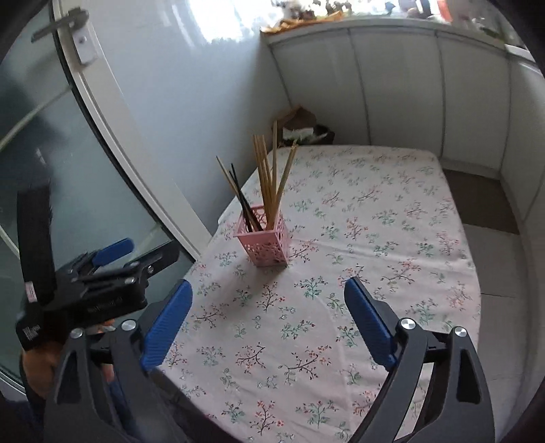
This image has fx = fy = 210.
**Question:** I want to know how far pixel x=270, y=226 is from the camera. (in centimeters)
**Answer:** 37.0 cm

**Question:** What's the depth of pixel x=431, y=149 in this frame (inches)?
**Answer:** 29.9 in

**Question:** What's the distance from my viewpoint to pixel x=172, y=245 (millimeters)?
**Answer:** 164 mm

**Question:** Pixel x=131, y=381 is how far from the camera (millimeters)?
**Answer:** 40 mm

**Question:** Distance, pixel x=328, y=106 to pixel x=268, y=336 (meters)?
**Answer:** 1.023 m

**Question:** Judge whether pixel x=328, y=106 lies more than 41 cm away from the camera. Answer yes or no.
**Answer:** yes

